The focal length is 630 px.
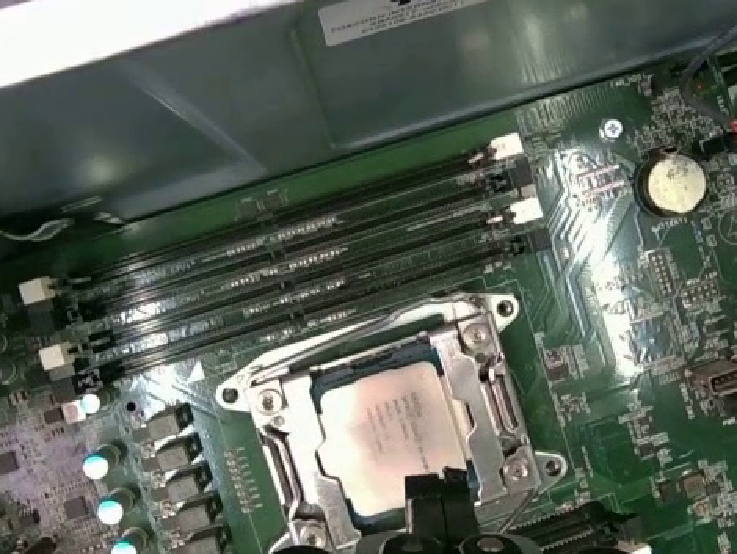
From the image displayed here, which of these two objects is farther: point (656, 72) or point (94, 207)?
point (656, 72)

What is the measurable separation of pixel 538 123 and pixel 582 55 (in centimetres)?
4.1

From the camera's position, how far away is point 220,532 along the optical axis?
20.6cm

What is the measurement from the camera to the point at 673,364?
0.677 ft

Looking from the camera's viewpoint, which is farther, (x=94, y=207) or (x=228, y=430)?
(x=228, y=430)

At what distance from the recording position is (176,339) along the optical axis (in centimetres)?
20.4

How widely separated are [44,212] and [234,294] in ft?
0.193

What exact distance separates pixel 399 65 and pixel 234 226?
0.310ft

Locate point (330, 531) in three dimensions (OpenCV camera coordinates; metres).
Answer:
(-0.012, 0.082, 0.203)

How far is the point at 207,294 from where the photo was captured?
0.667 feet

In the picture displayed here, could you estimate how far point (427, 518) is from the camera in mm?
133

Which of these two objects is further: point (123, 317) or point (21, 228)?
point (123, 317)

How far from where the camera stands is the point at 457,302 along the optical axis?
0.202m

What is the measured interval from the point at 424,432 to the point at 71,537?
4.70 inches

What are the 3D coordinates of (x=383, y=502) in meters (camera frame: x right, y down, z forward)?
(0.005, 0.072, 0.201)

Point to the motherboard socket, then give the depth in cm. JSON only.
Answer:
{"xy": [475, 342], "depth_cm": 19.9}

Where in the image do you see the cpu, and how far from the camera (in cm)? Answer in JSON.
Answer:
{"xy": [392, 433], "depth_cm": 20.0}

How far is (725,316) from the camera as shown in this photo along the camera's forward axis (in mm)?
206

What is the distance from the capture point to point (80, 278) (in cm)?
19.9
